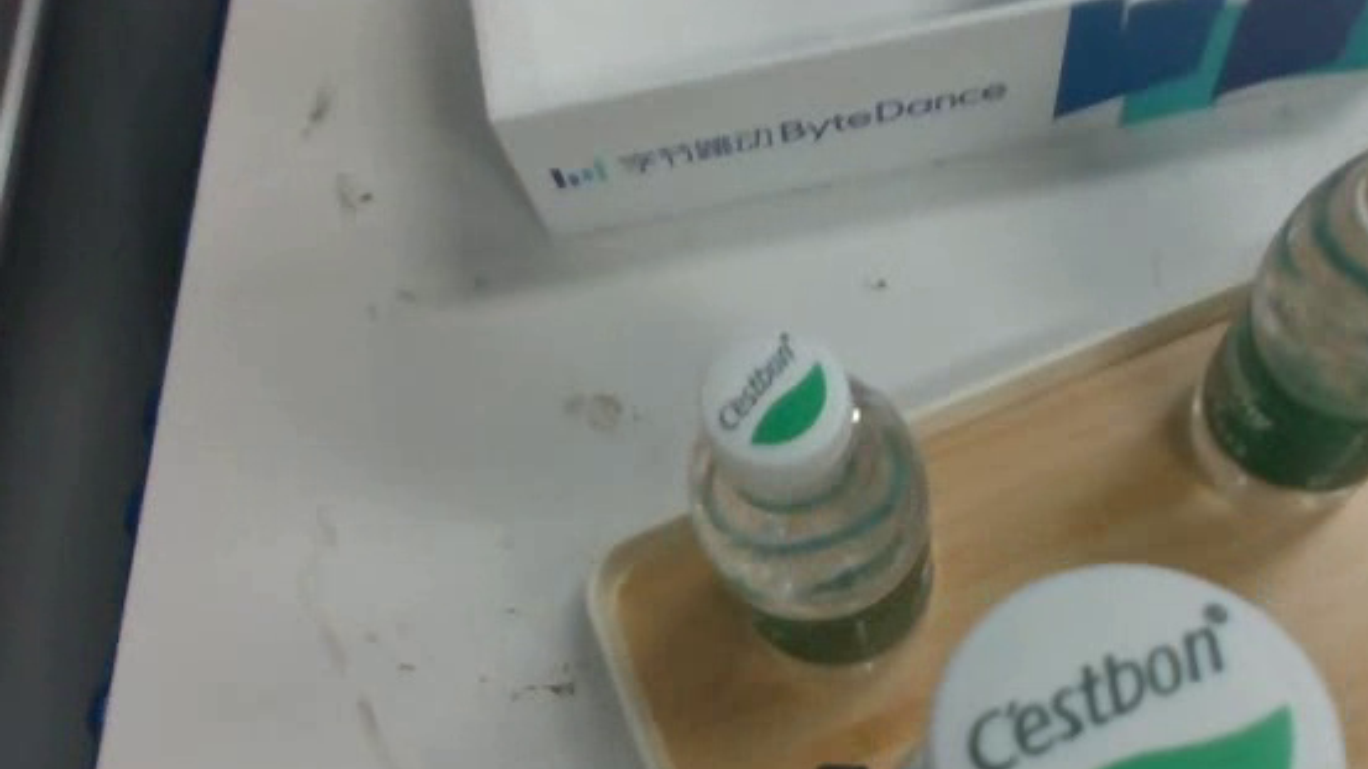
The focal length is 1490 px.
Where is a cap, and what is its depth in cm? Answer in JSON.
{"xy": [778, 391], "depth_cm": 31.1}
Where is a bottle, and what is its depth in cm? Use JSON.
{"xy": [810, 490], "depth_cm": 33.2}
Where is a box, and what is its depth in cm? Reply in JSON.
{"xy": [646, 92], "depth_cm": 46.0}
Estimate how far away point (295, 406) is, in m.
0.53
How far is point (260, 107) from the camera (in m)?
0.56
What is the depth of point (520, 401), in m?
0.52
